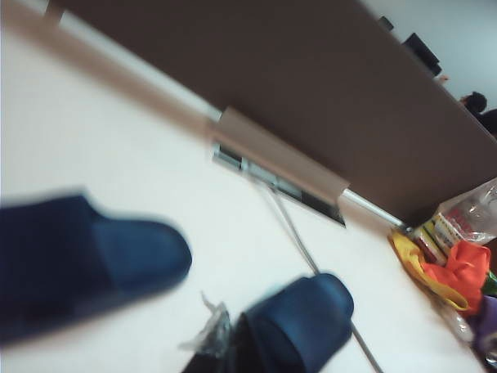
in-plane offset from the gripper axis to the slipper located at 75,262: left 15 cm, down 13 cm
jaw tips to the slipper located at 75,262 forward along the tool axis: 16 cm
